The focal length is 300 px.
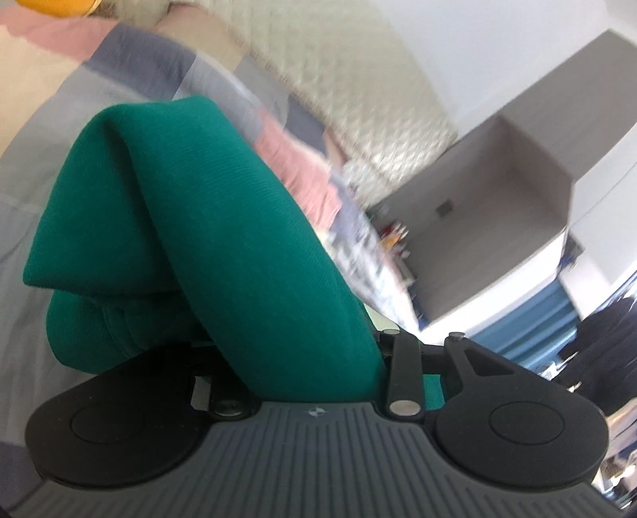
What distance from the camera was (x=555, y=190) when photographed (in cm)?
90.4

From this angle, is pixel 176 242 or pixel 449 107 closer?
pixel 176 242

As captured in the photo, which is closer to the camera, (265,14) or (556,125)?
(265,14)

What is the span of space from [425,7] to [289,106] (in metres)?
0.601

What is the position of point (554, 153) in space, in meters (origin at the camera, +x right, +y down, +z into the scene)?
(0.826, -0.338, 0.765)

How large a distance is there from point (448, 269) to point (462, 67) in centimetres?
87.4

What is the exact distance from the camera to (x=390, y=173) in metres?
1.044

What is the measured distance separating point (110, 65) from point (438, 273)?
1381mm

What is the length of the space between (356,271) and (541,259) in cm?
101.1

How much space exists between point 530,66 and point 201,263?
1.472 metres

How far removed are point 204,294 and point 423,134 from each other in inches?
41.70

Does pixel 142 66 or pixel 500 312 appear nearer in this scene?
pixel 142 66

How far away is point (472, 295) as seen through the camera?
45.56 inches

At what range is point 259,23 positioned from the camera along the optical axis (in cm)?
57.2

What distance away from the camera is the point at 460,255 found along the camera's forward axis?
126.8 centimetres

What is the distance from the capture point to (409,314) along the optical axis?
0.778m

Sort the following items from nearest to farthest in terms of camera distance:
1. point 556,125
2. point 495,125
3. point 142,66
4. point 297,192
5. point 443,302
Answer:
point 142,66
point 297,192
point 556,125
point 495,125
point 443,302

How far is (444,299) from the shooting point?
1.239 m

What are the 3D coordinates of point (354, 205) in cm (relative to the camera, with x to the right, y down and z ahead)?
(9.2, -11.4, 74.6)

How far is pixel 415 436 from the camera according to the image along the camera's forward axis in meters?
0.052

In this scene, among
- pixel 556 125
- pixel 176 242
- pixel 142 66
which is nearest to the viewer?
pixel 176 242

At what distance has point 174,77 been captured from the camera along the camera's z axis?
0.361 m

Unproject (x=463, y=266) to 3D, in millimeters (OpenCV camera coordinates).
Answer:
(653, 72, 1236)
